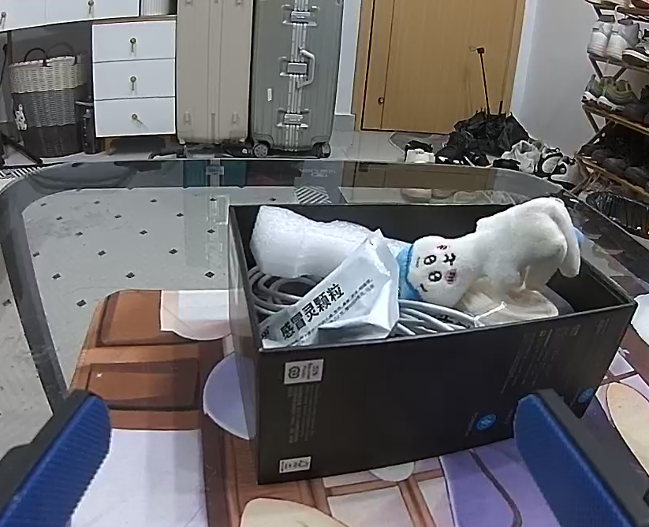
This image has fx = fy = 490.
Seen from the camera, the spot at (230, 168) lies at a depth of 559 millimeters.
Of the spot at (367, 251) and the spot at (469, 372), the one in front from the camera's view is the spot at (469, 372).
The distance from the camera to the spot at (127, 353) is 248 millimeters.
